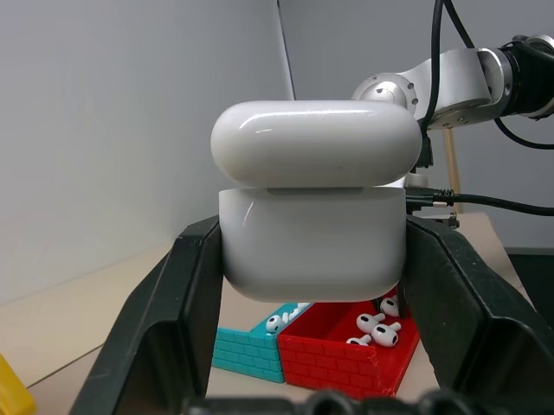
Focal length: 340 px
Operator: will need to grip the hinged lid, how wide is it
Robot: 20 mm
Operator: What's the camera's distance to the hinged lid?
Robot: 74 mm
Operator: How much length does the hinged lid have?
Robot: 48 mm
